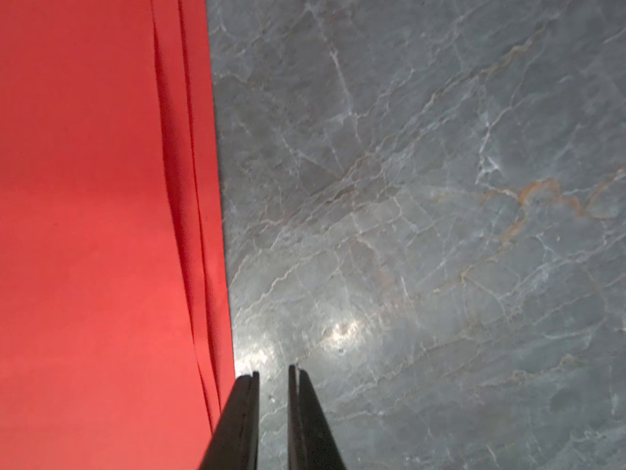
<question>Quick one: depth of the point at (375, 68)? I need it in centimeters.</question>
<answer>12.0 centimeters</answer>
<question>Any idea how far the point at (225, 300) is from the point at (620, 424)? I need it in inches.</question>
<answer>8.3 inches</answer>
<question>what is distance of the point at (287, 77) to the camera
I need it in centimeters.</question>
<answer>11.6 centimeters</answer>
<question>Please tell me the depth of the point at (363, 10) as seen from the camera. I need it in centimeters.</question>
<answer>11.4 centimeters</answer>
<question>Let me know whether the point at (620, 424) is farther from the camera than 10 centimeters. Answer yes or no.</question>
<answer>yes</answer>
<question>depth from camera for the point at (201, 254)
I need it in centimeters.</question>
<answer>12.7 centimeters</answer>
